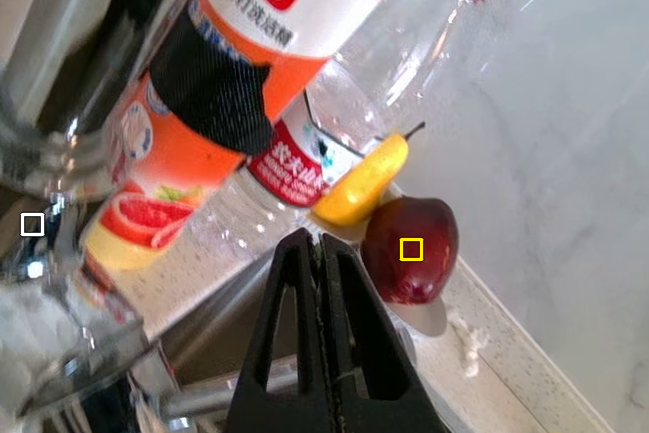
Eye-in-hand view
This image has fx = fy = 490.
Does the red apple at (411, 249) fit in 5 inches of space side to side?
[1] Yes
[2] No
[1] Yes
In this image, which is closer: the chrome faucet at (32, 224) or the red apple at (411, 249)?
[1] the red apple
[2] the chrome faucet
[2] the chrome faucet
